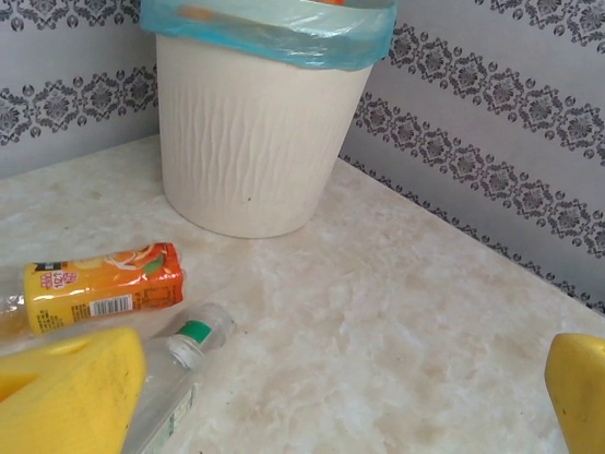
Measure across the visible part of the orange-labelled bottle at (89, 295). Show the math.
Physical span ~ 5.0 cm
Edges: (84, 260), (93, 316)
Span in pixels = sqrt((93 - 84)**2 + (316 - 260)**2) = 57 px
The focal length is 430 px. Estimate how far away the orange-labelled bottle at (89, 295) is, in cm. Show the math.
Depth = focal length * physical span / span in pixels = 430 * 5.0 / 57 = 37.7 cm
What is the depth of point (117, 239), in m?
0.49
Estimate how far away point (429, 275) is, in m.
0.58
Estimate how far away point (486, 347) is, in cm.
50.5
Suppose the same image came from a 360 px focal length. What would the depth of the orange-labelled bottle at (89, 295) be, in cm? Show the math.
Depth = focal length * physical span / span in pixels = 360 * 5.0 / 57 = 31.6 cm
